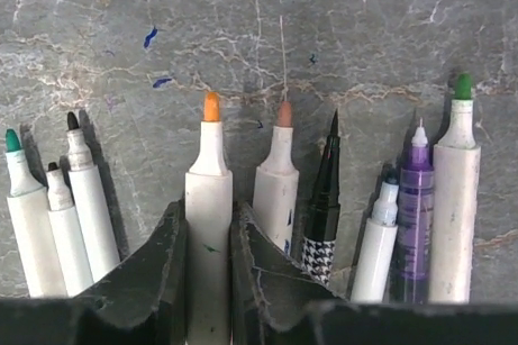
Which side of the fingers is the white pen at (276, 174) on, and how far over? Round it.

Right 2 cm

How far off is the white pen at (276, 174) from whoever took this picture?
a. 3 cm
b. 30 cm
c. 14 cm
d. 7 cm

c

